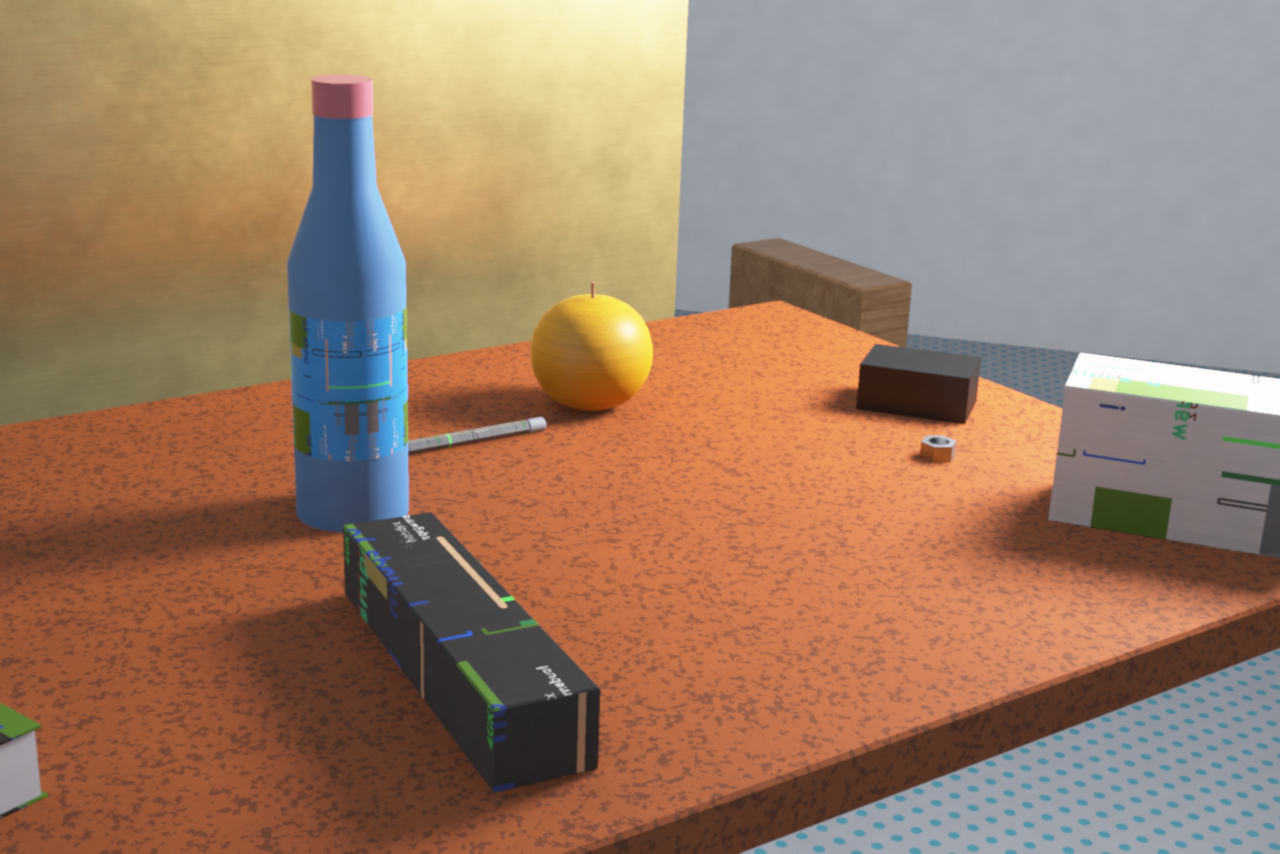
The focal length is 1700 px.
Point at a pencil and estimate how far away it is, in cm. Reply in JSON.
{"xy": [475, 436], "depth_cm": 101.6}
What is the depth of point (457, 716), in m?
0.69
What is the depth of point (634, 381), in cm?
106.1
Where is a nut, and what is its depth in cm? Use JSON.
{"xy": [938, 449], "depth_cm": 101.3}
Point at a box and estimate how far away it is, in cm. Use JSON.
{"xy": [472, 652], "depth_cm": 68.8}
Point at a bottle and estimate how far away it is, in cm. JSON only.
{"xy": [347, 325], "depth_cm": 85.2}
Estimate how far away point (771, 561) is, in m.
0.87
